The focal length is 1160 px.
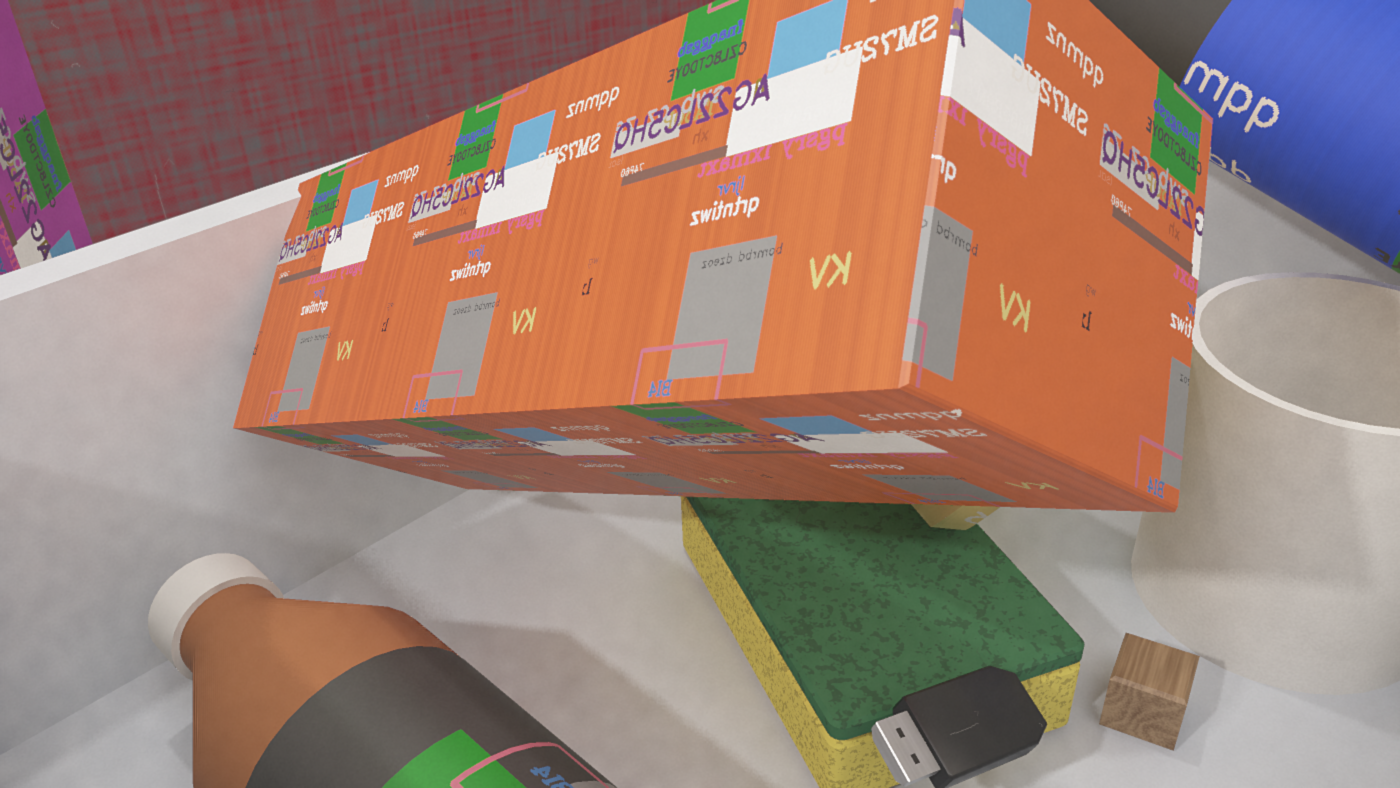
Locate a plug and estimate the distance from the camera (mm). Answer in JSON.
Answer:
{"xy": [959, 728], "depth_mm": 254}

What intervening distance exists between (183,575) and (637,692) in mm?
119

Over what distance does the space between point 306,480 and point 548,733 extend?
137mm

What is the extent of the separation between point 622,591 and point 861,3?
22.1 cm

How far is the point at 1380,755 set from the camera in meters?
0.288

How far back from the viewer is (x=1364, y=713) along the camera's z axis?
0.299m

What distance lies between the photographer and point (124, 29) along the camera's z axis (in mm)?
704

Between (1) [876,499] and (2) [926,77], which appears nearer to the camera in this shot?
(2) [926,77]

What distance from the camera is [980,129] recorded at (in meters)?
0.147

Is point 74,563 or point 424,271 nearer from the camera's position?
point 424,271

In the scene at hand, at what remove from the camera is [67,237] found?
0.356 m

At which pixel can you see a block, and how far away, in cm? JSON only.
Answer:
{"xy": [1149, 690], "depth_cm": 28.4}

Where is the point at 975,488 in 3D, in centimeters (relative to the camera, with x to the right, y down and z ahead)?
(4.5, 1.5, 19.0)

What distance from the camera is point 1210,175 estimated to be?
1.275ft

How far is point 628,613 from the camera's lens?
0.337 metres

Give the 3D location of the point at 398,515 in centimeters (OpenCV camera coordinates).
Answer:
(-9.6, 3.9, 36.9)

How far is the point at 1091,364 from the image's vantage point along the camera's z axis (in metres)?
0.163

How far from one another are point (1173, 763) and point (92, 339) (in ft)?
0.927

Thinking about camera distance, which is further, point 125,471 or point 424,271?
point 125,471
